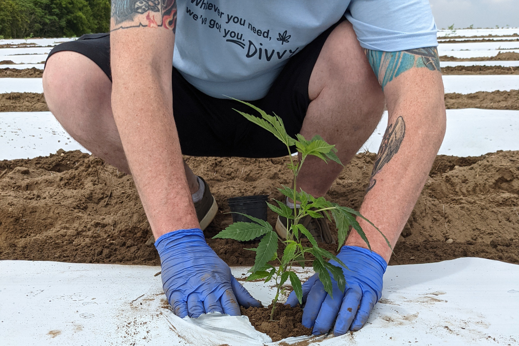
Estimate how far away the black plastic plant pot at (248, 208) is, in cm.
190.4
